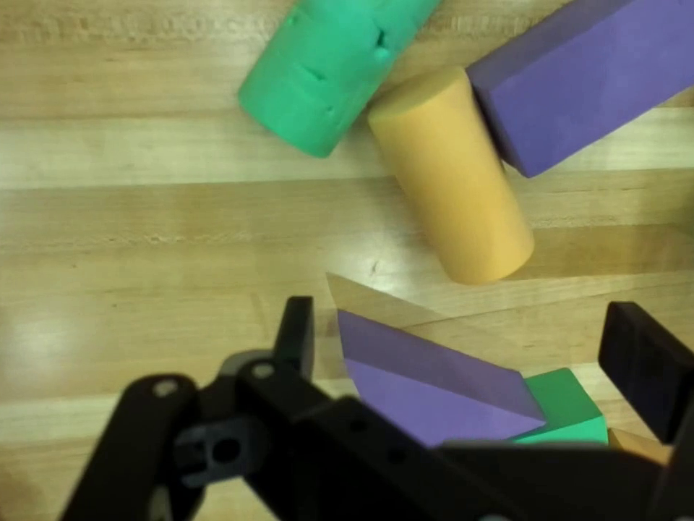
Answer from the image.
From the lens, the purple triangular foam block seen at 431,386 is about 8.9 inches away.
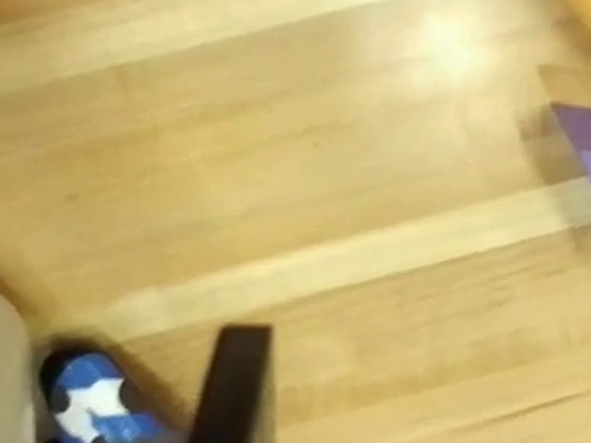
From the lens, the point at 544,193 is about 18.8 inches away.
